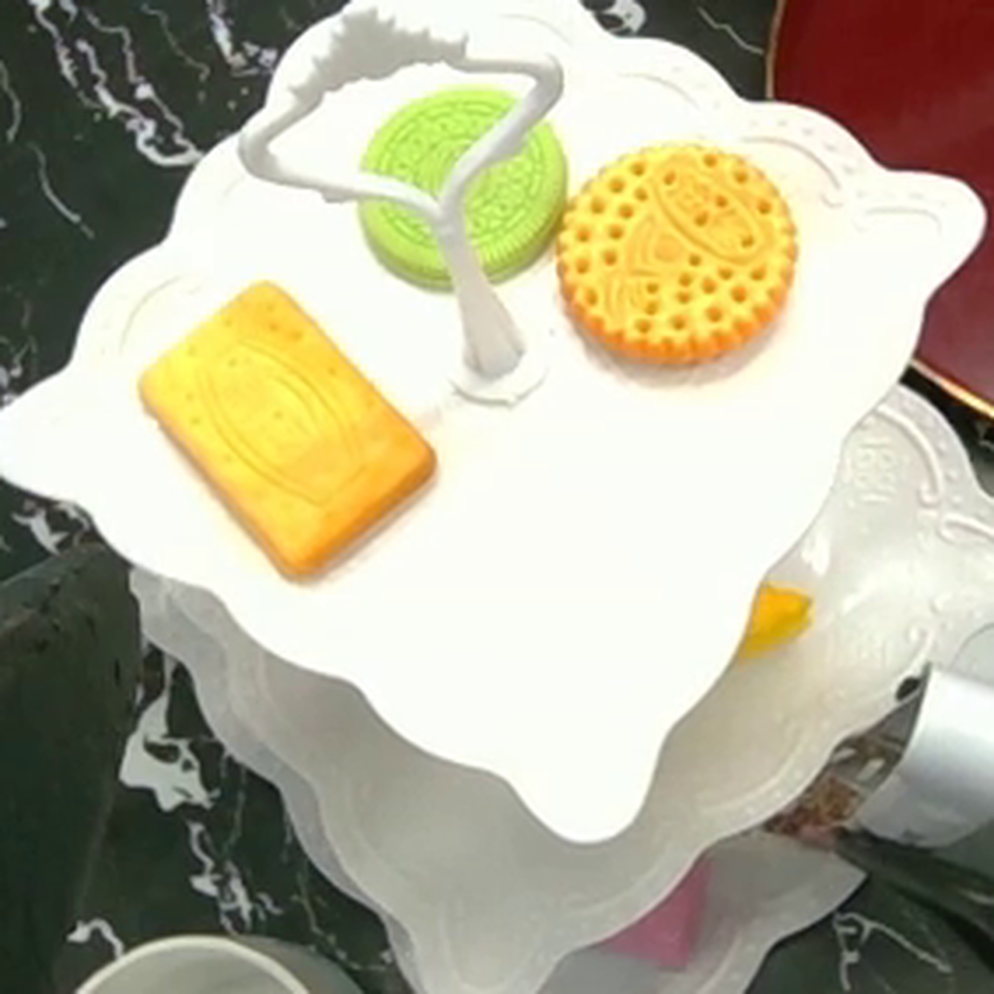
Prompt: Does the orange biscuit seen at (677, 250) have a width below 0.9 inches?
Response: nope

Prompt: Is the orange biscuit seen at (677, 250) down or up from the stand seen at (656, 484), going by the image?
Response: up

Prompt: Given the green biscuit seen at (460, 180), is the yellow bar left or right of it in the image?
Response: left

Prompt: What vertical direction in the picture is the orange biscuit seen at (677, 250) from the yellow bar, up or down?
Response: up

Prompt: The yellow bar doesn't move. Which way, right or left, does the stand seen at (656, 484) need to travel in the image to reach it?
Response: left

